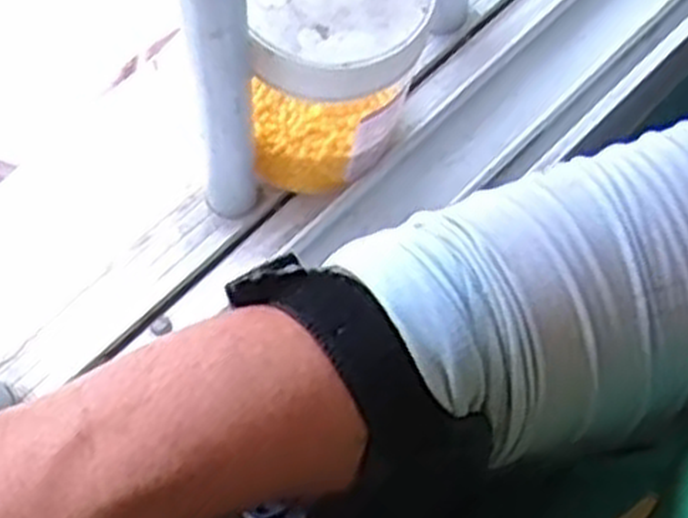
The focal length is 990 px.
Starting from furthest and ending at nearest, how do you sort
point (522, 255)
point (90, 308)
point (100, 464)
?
point (90, 308) → point (522, 255) → point (100, 464)

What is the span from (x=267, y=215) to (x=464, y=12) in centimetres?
11.4

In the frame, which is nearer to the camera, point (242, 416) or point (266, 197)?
point (242, 416)

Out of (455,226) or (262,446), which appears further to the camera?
(455,226)

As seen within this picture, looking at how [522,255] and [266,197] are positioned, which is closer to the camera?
[522,255]

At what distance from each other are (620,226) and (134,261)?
6.67 inches

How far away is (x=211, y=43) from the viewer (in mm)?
277

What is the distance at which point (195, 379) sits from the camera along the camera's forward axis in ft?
0.75

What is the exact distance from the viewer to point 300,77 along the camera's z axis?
299mm

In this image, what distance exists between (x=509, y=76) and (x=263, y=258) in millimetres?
125

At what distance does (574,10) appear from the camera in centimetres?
41.5

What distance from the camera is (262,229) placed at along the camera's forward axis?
365 millimetres

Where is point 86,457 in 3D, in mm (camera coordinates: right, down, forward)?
(-58, 45, 218)

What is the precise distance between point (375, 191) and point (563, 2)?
0.386ft

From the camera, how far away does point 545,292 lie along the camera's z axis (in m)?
0.26

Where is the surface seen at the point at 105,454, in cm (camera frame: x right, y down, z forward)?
(-5.4, 4.4, 21.8)

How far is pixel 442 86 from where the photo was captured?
1.303ft

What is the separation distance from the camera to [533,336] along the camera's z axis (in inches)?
9.89

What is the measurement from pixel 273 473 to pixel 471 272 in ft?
0.23

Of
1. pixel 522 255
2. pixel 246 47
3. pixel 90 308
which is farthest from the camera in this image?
pixel 90 308

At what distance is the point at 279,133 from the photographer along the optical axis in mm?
347

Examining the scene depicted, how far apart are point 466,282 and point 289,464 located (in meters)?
0.06

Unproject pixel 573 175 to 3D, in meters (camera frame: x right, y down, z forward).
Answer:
(0.061, -0.022, 0.276)
